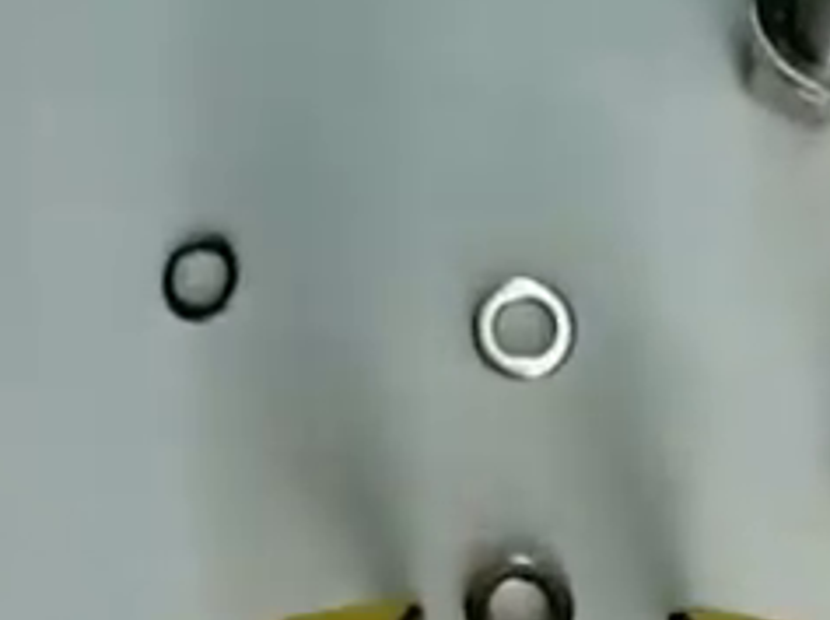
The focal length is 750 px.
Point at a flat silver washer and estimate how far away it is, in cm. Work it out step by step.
Pixel: (492, 352)
Edges: (489, 295), (561, 366)
Apparent span = sqrt((561 - 489)^2 + (366 - 295)^2) = 101 px
Real span ≈ 1.9 cm
Distance = focal length * real span / apparent span = 750 * 1.9 / 101 = 14.1 cm
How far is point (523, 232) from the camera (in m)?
0.146
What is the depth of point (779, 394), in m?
0.136
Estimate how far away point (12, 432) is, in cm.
13.5
